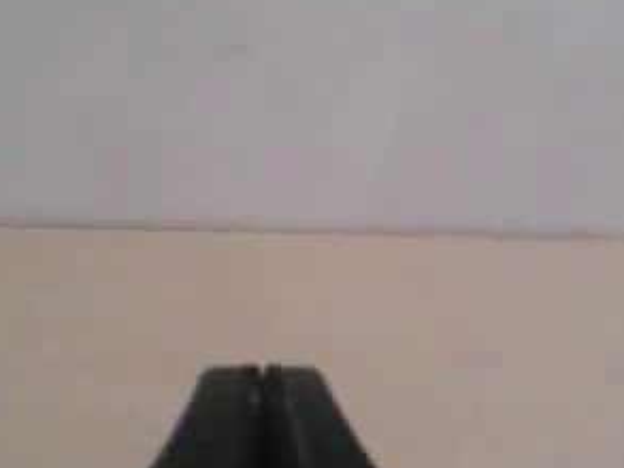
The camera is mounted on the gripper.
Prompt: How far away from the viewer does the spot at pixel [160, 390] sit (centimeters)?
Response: It's roughly 49.6 centimeters from the lens.

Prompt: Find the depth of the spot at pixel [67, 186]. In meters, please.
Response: Roughly 0.526 meters.

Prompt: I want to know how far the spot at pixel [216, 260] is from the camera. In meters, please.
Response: Estimated at 0.558 meters.

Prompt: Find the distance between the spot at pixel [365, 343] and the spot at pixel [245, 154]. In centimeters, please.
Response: Close to 11.2 centimeters.

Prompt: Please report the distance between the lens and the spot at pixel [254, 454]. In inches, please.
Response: Estimated at 3.8 inches.

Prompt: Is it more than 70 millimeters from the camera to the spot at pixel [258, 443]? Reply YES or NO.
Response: YES

